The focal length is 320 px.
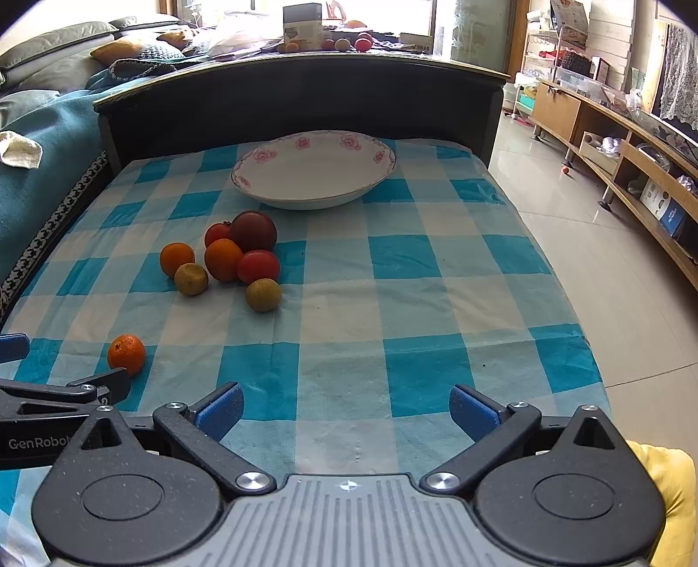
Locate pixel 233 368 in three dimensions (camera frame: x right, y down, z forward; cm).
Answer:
(-7.8, 4.0, 20.4)

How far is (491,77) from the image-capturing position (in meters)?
0.337

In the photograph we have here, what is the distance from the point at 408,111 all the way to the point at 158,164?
1.278 feet

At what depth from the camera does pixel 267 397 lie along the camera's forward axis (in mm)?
190

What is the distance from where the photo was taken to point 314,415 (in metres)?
0.183

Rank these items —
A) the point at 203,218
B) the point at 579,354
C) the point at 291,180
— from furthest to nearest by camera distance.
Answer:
the point at 291,180 > the point at 203,218 > the point at 579,354

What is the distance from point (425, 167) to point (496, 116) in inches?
6.57

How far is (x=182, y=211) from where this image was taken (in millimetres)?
332

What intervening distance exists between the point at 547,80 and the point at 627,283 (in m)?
1.463

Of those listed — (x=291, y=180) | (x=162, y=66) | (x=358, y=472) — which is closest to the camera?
(x=358, y=472)

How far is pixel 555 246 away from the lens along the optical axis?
77.5cm

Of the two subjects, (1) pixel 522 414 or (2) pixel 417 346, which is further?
(2) pixel 417 346

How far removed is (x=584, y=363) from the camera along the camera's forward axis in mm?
194

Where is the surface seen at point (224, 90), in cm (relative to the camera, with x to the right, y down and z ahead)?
(-17.5, -30.5, 35.3)

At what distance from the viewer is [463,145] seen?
0.438 metres

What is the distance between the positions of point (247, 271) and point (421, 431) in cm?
16.6

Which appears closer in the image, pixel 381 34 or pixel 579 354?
pixel 579 354

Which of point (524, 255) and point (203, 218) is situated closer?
point (524, 255)

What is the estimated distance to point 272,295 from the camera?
8.92 inches

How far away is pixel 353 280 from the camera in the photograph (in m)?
0.256

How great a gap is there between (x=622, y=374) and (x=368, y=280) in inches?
25.97

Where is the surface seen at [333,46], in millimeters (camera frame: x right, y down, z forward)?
(-35, -567, 531)

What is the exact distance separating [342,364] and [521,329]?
0.442 feet
